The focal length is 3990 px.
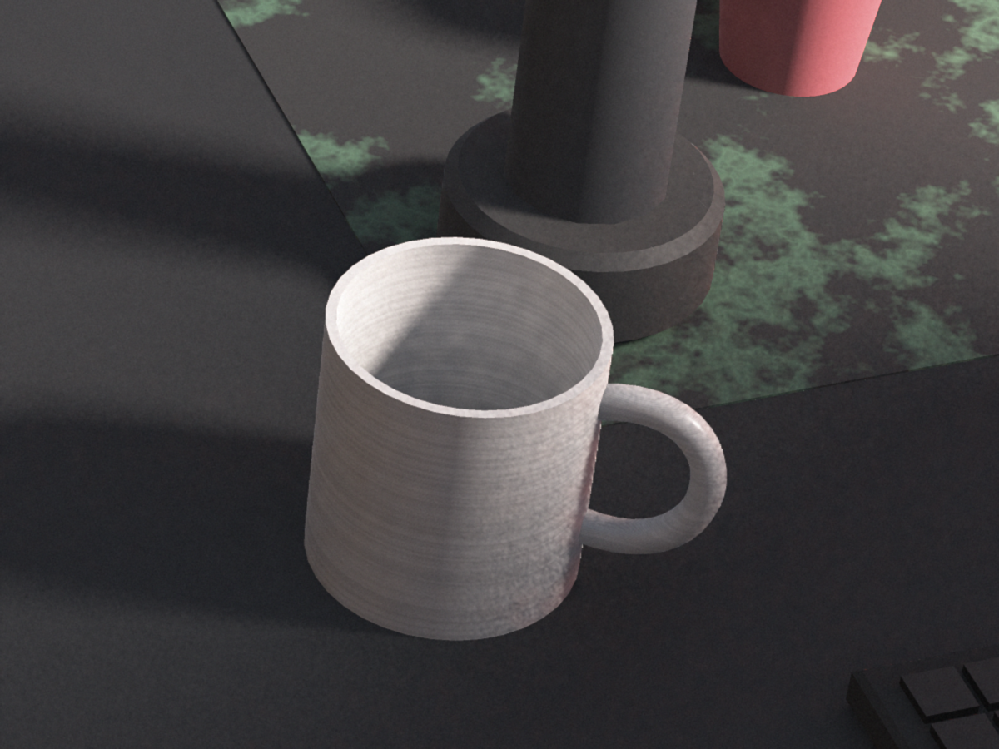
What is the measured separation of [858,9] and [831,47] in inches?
0.62

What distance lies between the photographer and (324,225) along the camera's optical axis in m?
1.24

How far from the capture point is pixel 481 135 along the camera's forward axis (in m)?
1.22

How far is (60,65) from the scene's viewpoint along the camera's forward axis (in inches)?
50.66

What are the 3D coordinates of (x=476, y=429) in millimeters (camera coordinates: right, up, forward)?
(-6, -14, 1046)

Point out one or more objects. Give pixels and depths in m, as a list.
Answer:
- mug [470,481]: 1.058 m

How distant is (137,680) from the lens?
1069mm

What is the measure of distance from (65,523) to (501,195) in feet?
0.57

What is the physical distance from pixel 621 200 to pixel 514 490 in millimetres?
151

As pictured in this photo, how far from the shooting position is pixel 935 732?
1061 millimetres

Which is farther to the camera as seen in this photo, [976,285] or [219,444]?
[976,285]

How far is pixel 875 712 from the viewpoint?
1072 millimetres

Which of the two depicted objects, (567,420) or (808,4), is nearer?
(567,420)

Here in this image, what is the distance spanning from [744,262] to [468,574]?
20.3 cm

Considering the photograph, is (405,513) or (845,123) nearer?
(405,513)

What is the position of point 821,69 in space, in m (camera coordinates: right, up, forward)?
(0.105, 0.100, 1.308)

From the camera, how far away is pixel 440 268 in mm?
1106

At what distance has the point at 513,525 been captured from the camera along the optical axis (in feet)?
3.52
